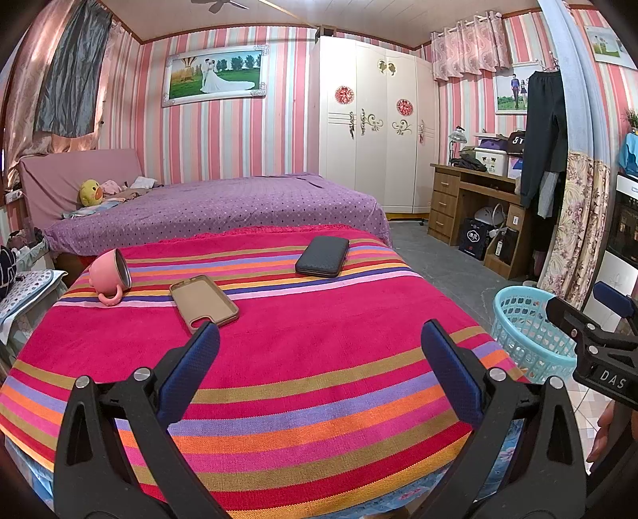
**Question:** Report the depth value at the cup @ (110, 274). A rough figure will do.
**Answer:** About 0.30 meters.

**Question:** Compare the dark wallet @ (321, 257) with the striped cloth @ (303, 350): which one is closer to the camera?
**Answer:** The striped cloth.

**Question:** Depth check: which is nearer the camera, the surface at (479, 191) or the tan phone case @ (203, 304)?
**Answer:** The tan phone case @ (203, 304).

